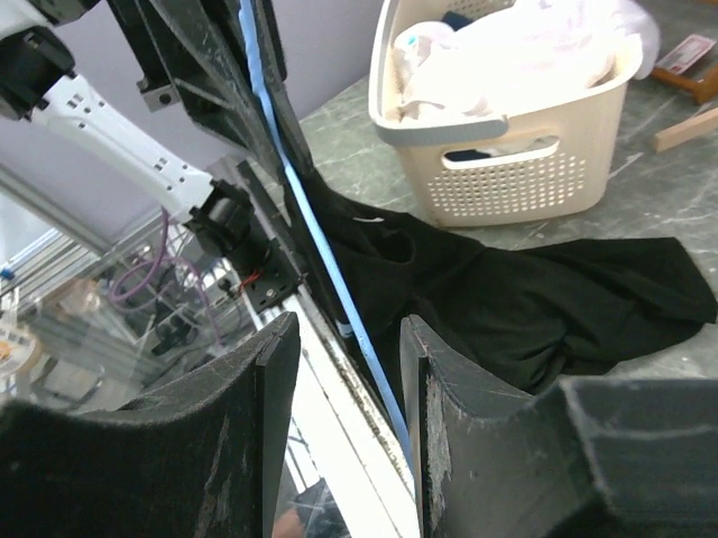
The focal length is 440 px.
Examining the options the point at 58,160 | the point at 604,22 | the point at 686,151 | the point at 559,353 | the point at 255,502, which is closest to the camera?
the point at 255,502

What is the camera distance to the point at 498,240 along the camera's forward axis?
568 mm

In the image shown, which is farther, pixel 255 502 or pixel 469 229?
pixel 469 229

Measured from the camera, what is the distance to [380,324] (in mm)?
508

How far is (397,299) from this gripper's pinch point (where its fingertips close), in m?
0.351

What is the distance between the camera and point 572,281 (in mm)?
474

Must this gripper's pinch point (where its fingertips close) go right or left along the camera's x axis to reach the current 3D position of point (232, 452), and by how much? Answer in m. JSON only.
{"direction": "left", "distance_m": 0.019}

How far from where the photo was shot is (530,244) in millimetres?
548

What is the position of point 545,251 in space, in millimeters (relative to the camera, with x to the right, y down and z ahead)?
(202, -16, 499)

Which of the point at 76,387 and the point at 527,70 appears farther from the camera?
the point at 76,387

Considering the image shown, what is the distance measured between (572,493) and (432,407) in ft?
0.133

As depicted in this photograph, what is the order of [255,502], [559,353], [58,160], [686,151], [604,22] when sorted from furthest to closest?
[58,160]
[686,151]
[604,22]
[559,353]
[255,502]

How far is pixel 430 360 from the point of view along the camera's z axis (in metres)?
0.097

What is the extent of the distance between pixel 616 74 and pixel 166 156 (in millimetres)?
509

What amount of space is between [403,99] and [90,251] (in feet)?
2.238

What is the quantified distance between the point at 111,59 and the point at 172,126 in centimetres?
13.8

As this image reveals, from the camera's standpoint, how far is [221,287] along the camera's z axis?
0.655 m

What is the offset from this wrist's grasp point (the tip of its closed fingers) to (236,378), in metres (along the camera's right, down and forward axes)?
(-0.023, 0.005, -0.063)

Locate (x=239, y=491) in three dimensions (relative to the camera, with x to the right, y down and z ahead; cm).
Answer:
(-2.3, 4.0, 7.7)

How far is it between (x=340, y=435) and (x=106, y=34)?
669 mm

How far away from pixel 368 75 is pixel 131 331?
659mm

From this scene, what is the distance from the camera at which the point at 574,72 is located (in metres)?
0.496

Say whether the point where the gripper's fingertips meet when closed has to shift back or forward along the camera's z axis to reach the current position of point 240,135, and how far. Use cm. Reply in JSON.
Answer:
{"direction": "forward", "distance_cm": 6.5}

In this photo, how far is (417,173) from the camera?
513mm

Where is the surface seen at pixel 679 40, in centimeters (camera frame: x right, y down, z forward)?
(45.1, -32.6, 63.1)

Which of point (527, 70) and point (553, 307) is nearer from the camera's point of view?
point (553, 307)

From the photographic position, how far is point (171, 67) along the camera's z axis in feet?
0.688
